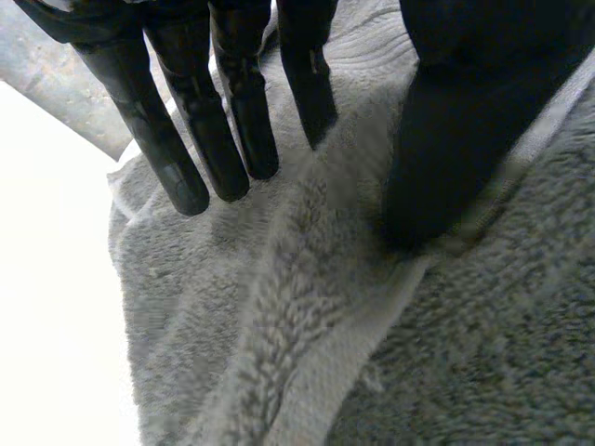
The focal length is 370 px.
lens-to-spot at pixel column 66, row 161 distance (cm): 45.4
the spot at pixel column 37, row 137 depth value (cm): 43.7
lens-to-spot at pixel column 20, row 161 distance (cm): 38.7
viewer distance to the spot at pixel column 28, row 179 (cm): 37.7
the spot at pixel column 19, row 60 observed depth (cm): 47.0
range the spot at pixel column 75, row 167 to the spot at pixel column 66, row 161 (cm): 1.2
